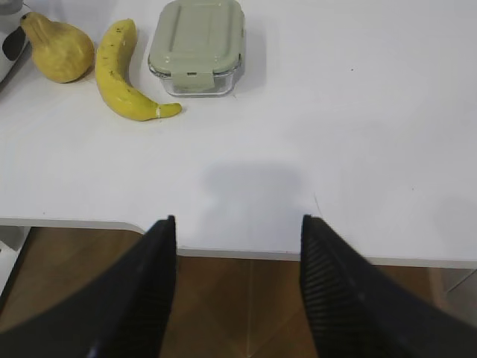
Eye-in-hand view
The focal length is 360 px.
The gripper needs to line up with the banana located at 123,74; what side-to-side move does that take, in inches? Best guess: 5.2 inches to the left.
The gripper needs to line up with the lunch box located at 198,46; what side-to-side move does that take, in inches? Best guess: 1.4 inches to the left.
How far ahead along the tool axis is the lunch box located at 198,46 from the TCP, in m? 0.330 metres more.
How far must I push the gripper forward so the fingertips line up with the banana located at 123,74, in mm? The banana located at 123,74 is 360 millimetres ahead.
